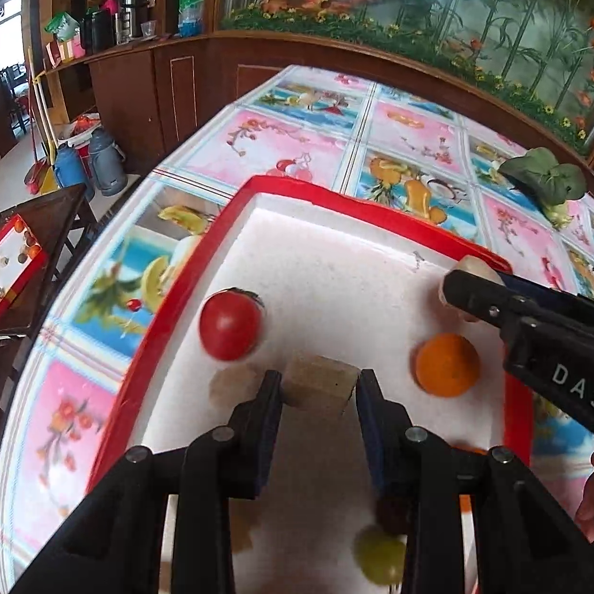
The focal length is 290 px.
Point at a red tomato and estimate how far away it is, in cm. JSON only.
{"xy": [230, 326], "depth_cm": 12.8}
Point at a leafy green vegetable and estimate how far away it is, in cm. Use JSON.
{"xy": [544, 177], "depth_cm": 27.3}
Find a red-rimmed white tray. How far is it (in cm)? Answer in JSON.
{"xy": [322, 191], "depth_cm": 17.9}
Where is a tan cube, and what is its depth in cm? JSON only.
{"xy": [320, 387], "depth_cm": 10.6}
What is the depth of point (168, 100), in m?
0.909
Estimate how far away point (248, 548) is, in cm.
9.6
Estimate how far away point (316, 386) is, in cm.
10.6
